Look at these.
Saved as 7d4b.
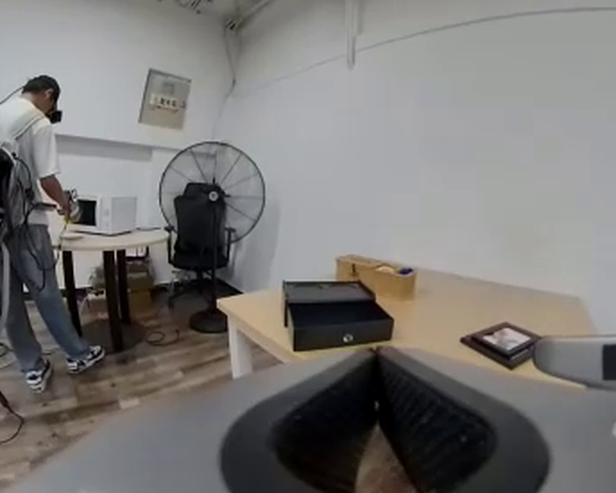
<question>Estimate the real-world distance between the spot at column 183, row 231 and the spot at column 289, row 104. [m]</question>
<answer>around 1.42 meters</answer>
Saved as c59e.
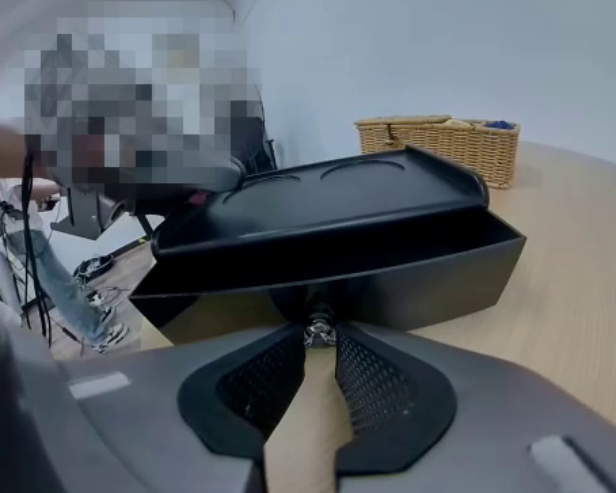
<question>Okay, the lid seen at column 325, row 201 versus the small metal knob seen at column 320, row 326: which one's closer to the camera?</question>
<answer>the small metal knob</answer>
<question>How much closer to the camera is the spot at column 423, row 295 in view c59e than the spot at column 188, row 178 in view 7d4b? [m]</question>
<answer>2.17 meters</answer>
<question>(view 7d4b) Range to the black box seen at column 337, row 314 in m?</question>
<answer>around 0.70 meters</answer>
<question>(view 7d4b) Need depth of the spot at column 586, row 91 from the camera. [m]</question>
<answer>around 0.64 meters</answer>
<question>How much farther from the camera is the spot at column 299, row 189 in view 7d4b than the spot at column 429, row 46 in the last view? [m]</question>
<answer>1.53 meters</answer>
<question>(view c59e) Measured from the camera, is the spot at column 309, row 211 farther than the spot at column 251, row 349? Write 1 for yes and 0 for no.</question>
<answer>1</answer>
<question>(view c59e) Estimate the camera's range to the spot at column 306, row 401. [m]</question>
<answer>around 0.11 meters</answer>
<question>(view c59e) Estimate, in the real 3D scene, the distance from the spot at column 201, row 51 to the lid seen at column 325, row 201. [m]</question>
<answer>around 2.78 meters</answer>
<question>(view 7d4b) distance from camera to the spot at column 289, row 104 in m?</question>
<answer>around 2.08 meters</answer>
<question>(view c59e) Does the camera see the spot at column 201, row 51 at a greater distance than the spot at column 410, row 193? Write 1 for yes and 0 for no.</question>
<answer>1</answer>
